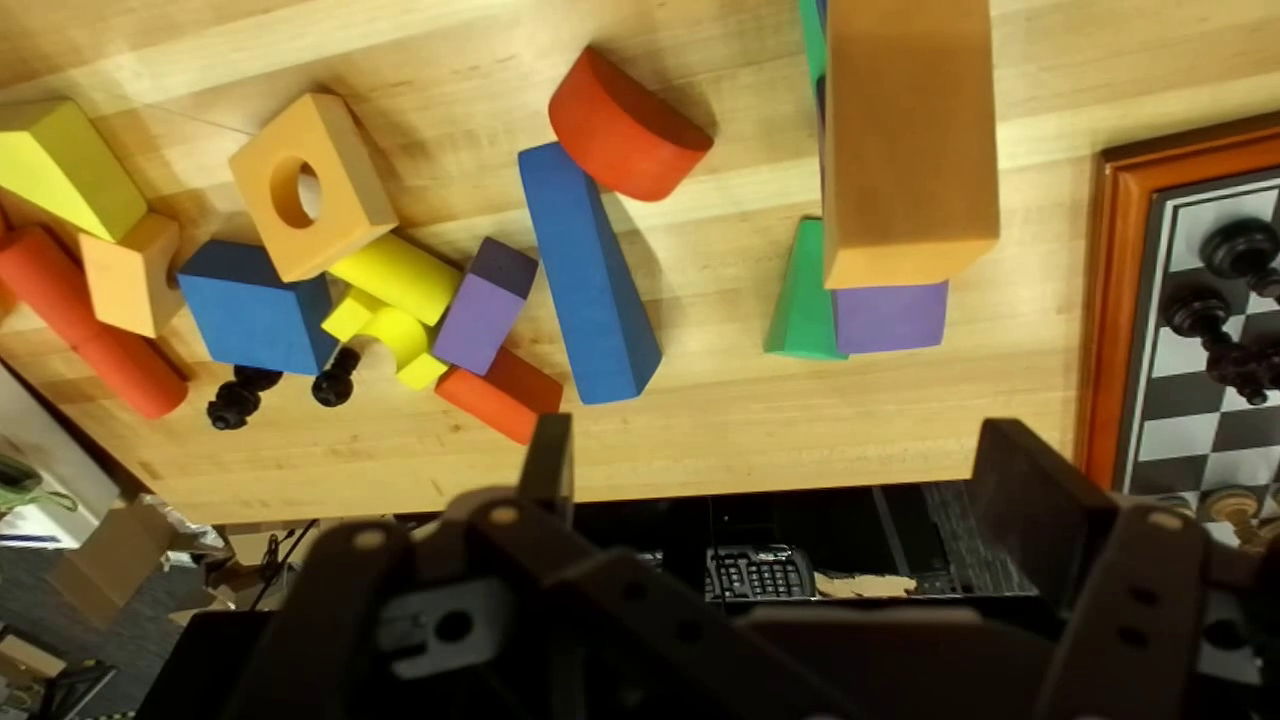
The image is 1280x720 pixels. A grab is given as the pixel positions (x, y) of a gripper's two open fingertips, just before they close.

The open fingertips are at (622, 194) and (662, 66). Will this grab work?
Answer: Yes

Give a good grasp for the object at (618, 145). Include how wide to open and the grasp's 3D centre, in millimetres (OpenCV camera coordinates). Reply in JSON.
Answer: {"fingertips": [[573, 169], [653, 47]], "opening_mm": 79, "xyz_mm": [-15, -123, 365]}

